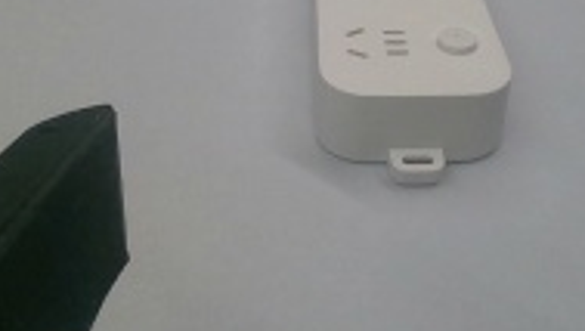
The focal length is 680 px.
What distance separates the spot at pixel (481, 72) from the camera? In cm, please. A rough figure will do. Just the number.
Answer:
23
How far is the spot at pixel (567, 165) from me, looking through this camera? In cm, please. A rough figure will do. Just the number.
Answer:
24
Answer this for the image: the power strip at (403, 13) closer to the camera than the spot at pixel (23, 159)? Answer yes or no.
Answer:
no
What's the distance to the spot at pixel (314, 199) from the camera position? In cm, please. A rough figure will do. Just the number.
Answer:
23
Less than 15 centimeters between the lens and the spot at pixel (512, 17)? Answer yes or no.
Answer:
no
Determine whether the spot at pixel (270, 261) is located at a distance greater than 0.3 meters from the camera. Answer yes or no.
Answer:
no
